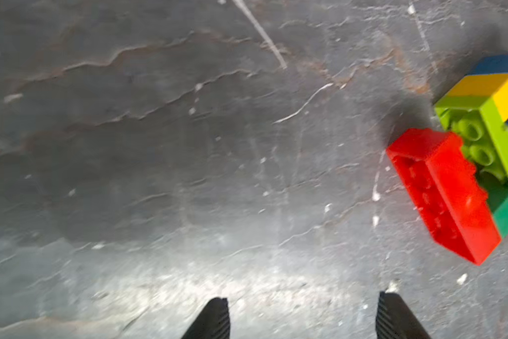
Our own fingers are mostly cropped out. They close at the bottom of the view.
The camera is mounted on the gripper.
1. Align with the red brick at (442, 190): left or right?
Right.
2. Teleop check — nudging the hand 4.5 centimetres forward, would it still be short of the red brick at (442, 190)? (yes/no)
Yes.
